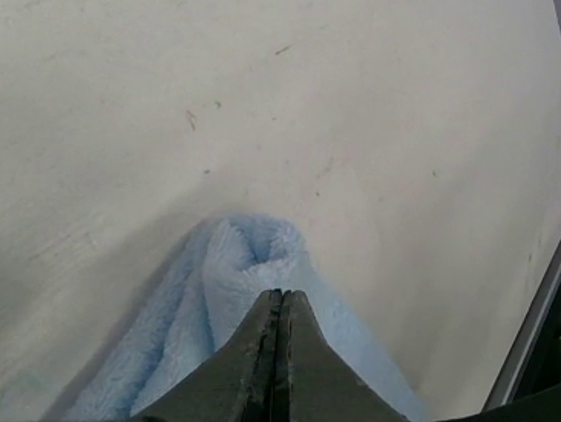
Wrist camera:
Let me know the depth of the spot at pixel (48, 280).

18.2 centimetres.

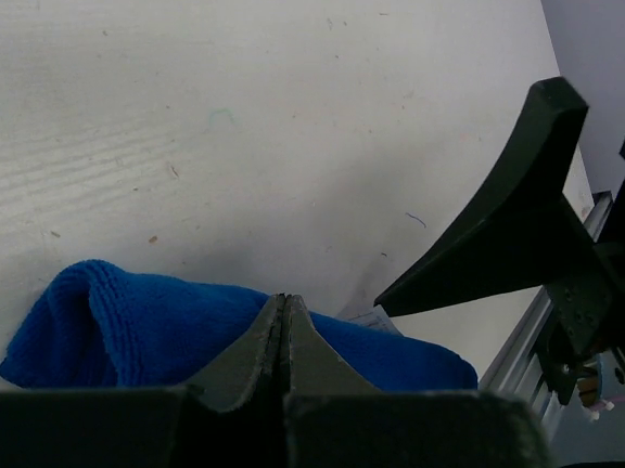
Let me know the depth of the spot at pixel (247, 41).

20.5 centimetres.

